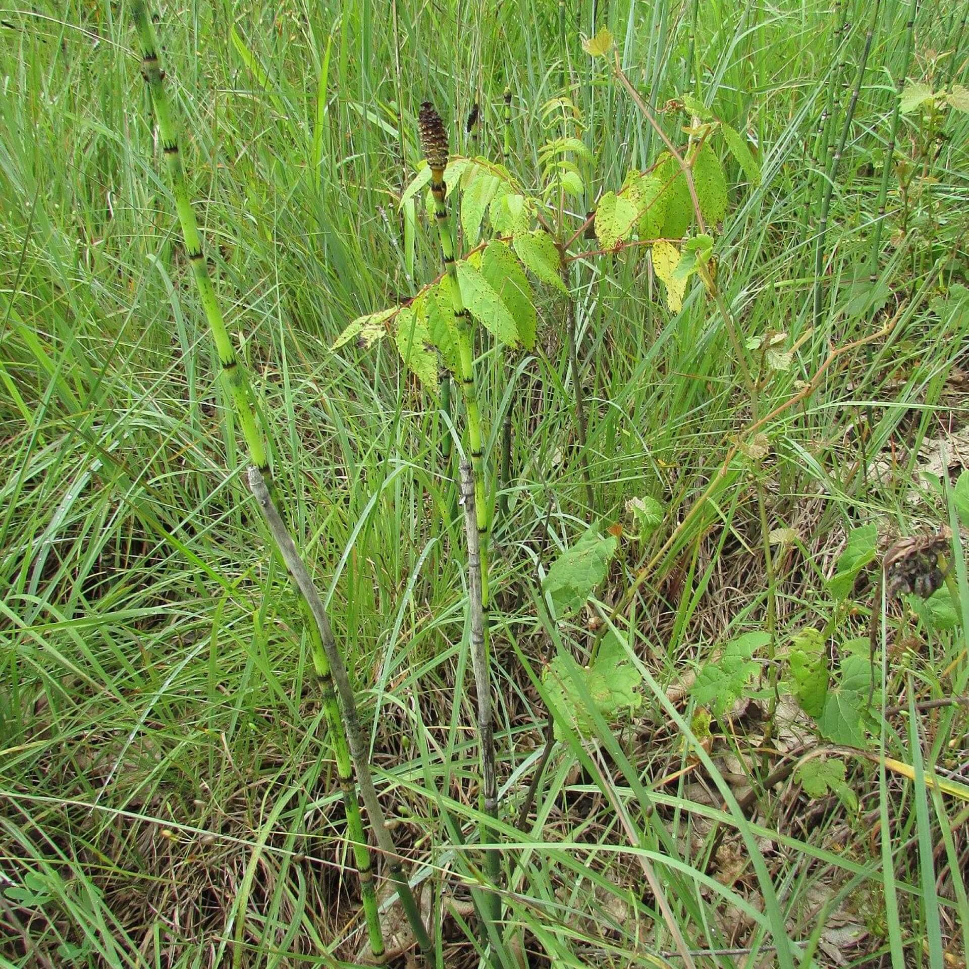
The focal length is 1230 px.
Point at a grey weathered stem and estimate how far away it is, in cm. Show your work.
Position in the image: (346, 702)
Opposite edges: (253, 466), (431, 958)
Span in pixels = √((431 − 253)² + (958 − 466)²) = 523 px
Real span ≈ 21.5 cm
Distance from the camera = focal length × real span ÷ span in pixels = 1230 × 21.5 ÷ 523 = 50.6 cm
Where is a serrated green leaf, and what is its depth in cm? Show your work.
Position in the image: (598, 686)
Opposite edges: (553, 705), (635, 667)
Span in pixels = √((635 − 553)² + (705 − 667)²) = 90 px
Real span ≈ 4.0 cm
Distance from the camera = focal length × real span ÷ span in pixels = 1230 × 4.0 ÷ 90 = 54.7 cm
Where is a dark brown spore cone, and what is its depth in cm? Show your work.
Position in the image: (433, 137)
Opposite edges: (425, 101), (440, 170)
Span in pixels = √((440 − 425)² + (170 − 101)²) = 71 px
Real span ≈ 2.6 cm
Distance from the camera = focal length × real span ÷ span in pixels = 1230 × 2.6 ÷ 71 = 45.0 cm
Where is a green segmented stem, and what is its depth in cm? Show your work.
Position in the image: (254, 450)
Opposite edges: (139, 3), (383, 953)
Span in pixels = √((383 − 139)² + (953 − 3)²) = 981 px
Real span ≈ 36.0 cm
Distance from the camera = focal length × real span ÷ span in pixels = 1230 × 36.0 ÷ 981 = 45.1 cm
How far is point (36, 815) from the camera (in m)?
0.658
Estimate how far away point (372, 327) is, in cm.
65.7
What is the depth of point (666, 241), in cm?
63.2
